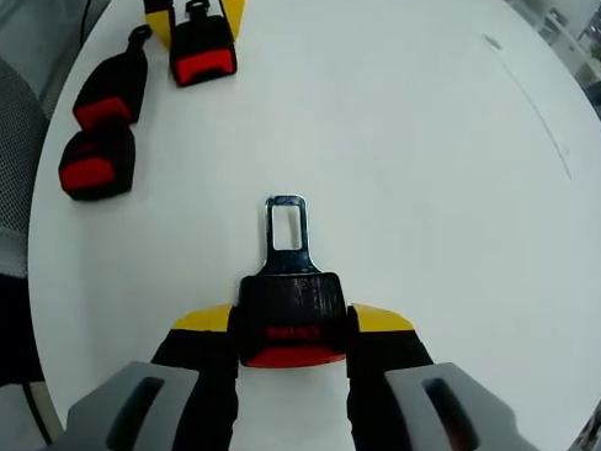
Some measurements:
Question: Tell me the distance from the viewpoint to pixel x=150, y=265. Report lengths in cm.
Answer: 13.9

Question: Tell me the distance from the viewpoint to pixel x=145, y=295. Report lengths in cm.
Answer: 13.3

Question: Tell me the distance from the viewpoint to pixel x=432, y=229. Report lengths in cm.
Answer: 17.3

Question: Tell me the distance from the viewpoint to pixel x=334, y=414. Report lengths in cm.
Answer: 12.8

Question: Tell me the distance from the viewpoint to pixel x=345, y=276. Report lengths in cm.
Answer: 15.5

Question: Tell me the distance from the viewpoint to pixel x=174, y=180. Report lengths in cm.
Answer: 15.7

